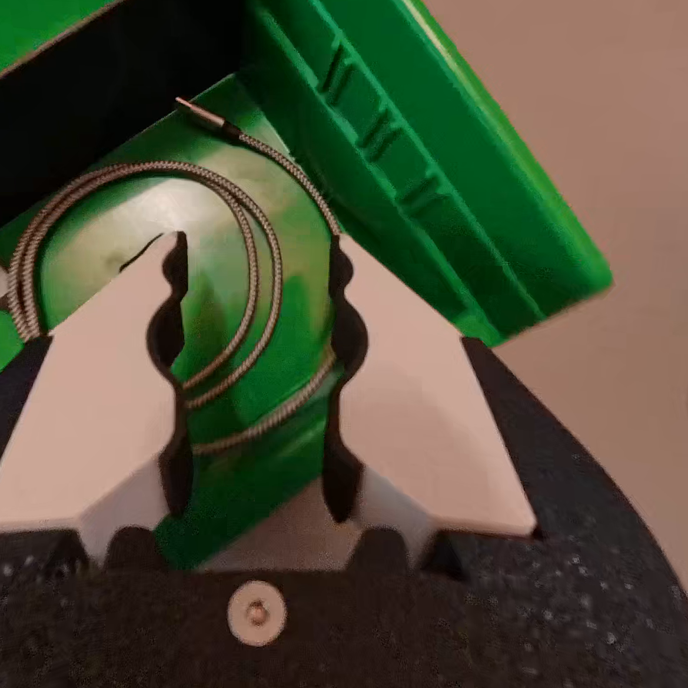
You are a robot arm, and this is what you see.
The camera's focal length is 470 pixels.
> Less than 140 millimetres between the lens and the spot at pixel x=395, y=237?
No
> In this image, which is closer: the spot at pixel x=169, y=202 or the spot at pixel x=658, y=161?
The spot at pixel x=169, y=202
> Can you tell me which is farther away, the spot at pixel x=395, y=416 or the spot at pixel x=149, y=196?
The spot at pixel x=149, y=196
